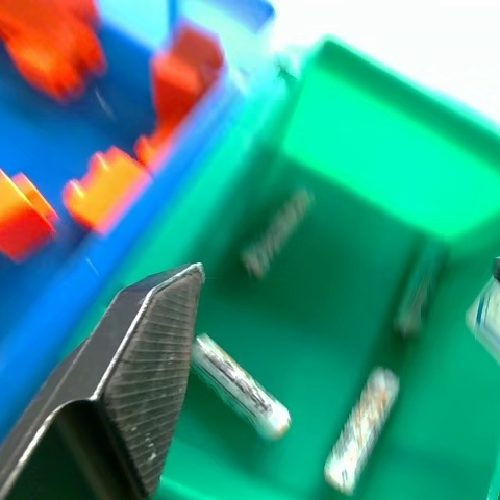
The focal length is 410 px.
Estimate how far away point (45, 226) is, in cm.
18.3
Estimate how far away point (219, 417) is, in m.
0.19
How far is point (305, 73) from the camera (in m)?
0.19
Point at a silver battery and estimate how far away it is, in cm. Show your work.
Location: (217, 369)
Edge pixels: (225, 401), (249, 375)
Apparent size = sqrt((249 - 225)^2 + (401 - 375)^2) = 35 px
Actual size ≈ 1.6 cm
Depth = focal length * actual size / apparent size = 410 * 1.6 / 35 = 18.7 cm
